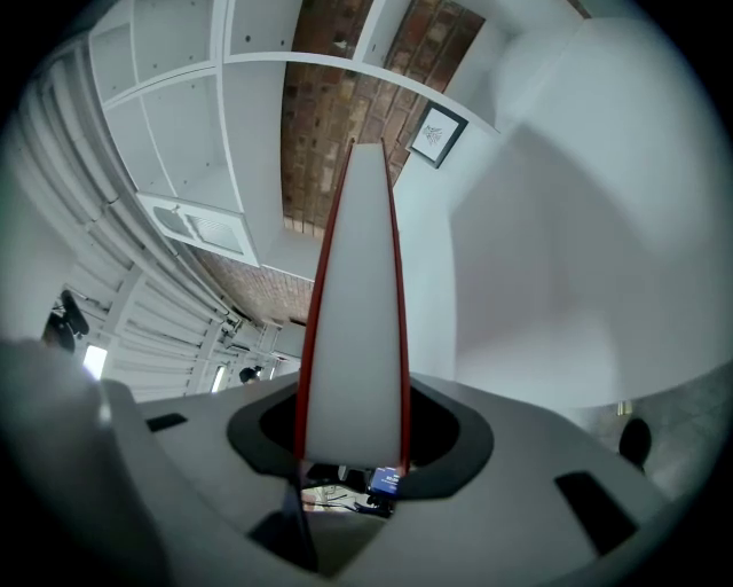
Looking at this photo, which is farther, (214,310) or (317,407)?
(214,310)

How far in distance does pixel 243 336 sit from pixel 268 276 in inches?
110.92

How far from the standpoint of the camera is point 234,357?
3.481 meters

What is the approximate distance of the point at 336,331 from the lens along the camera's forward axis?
0.082 m

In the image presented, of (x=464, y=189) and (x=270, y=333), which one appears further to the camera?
(x=270, y=333)

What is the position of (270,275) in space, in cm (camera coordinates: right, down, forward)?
(-87.2, -11.3, 149.4)

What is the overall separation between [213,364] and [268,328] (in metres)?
1.464

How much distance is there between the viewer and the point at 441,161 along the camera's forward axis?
0.389 m

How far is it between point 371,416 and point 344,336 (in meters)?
0.039

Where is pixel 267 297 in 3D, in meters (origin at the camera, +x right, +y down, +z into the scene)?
(-1.246, 0.124, 2.047)

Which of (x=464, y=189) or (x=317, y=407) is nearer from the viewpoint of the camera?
(x=317, y=407)

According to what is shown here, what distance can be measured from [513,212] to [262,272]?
1.712 m

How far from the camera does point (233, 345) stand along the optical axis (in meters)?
3.206

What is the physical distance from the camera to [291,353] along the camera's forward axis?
7.901 ft

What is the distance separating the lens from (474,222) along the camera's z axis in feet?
0.763

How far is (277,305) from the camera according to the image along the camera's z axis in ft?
7.333

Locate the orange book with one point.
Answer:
(356, 310)

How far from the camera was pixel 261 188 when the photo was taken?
48.8 centimetres
